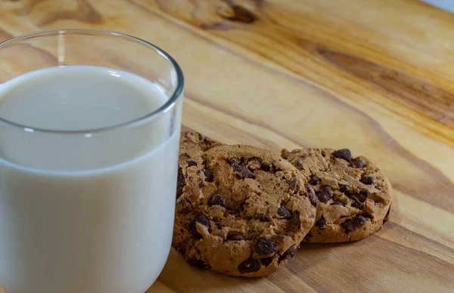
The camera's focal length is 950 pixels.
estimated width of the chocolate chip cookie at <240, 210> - 5.8cm.
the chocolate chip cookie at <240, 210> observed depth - 40.0cm.
